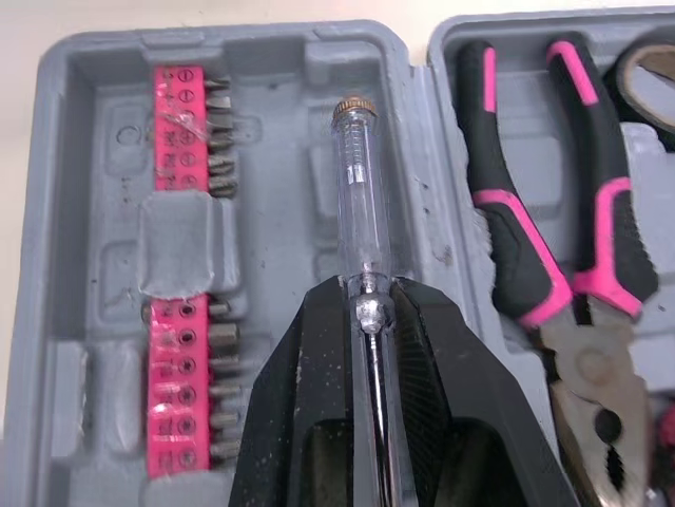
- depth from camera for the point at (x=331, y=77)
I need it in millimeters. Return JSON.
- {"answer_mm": 143}
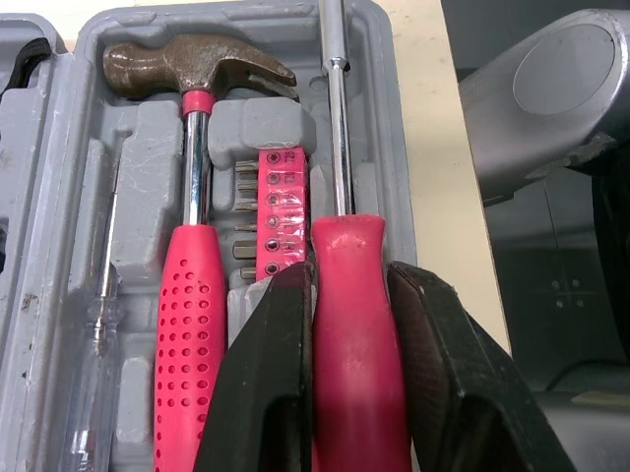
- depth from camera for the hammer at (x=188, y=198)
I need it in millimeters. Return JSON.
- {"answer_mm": 130}
